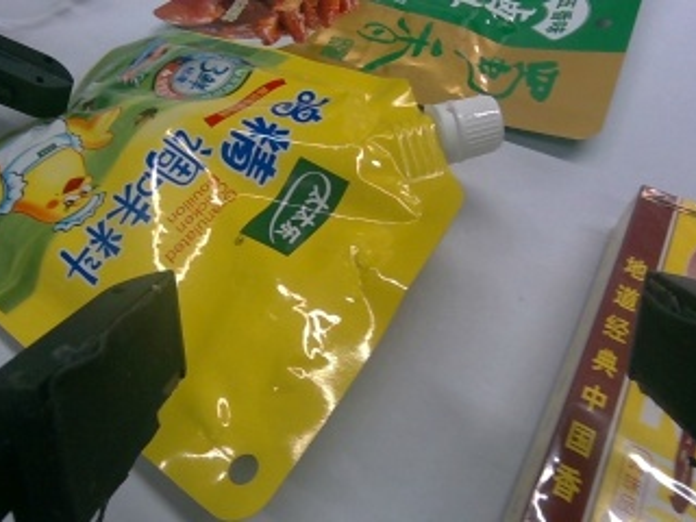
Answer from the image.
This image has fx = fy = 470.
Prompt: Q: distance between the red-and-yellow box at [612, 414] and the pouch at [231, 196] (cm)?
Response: 12.4cm

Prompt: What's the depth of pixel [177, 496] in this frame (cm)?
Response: 13.5cm

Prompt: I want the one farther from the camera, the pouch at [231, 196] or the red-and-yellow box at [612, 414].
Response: The pouch

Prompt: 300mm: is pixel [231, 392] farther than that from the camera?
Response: No

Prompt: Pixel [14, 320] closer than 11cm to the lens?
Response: No

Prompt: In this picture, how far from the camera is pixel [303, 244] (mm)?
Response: 144mm

